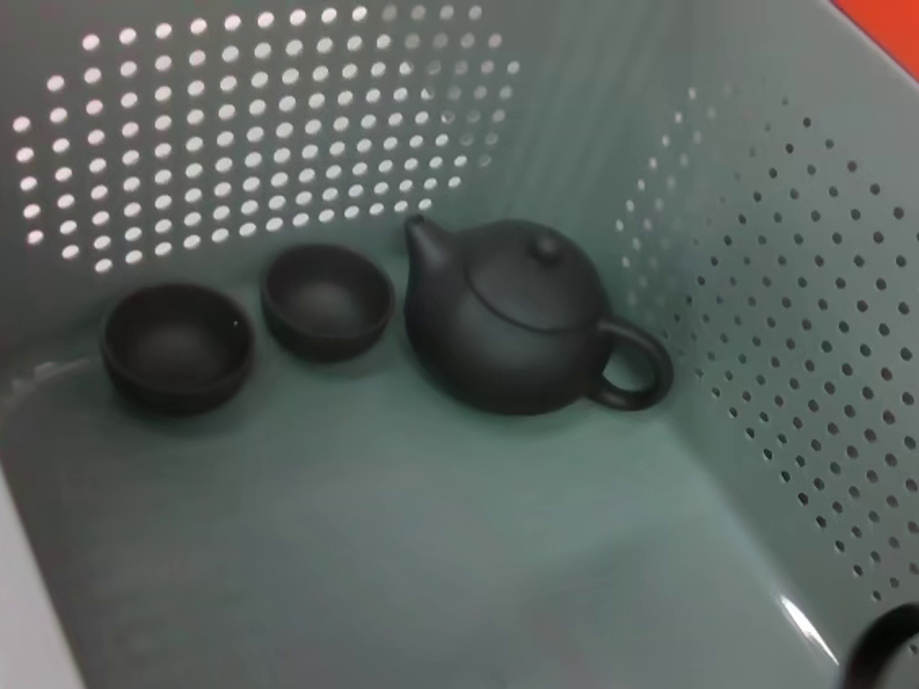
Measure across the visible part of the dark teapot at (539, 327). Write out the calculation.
Actual size: about 7.1 cm
Edge pixels: (539, 226), (539, 412)
Apparent size = 412 - 226 = 186 px
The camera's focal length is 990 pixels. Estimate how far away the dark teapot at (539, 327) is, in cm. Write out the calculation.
Distance from the camera = focal length * actual size / apparent size = 990 * 7.1 / 186 = 37.8 cm
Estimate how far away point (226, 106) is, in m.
0.304
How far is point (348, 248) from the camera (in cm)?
37.9
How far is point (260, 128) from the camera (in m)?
0.318
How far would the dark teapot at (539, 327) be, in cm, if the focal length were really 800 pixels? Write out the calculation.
Distance from the camera = focal length * actual size / apparent size = 800 * 7.1 / 186 = 30.5 cm
